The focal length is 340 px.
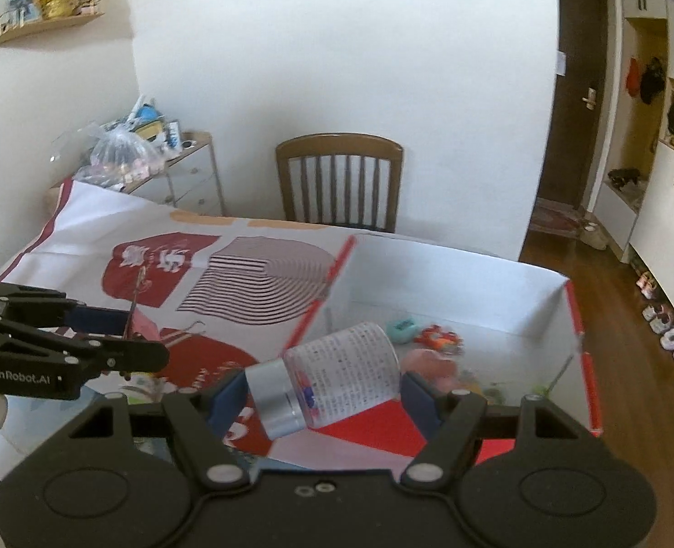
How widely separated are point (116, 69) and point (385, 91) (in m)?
1.09

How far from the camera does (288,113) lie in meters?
1.15

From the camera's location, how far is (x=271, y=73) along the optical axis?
1.07 metres

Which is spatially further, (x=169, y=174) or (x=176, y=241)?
(x=169, y=174)

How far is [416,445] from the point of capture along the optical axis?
0.918 ft

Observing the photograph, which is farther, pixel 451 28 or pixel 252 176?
pixel 252 176

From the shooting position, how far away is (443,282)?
0.41 m

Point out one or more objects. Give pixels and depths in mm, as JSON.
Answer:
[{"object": "box", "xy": [579, 332], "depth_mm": 276}, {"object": "silver cap", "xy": [276, 398], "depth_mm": 124}]

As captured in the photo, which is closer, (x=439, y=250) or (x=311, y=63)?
(x=439, y=250)

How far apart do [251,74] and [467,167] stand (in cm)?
86.6

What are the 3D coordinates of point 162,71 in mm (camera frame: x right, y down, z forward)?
(-718, -867, 1103)

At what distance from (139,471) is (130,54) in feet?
5.35

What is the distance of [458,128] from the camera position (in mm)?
1059

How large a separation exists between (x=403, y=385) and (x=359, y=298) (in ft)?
1.12

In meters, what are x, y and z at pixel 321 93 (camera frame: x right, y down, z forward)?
(-0.051, -0.643, 1.087)

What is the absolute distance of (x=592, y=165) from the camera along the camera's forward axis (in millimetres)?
2186

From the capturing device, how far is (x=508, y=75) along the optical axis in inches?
35.18

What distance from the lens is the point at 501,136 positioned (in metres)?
1.03
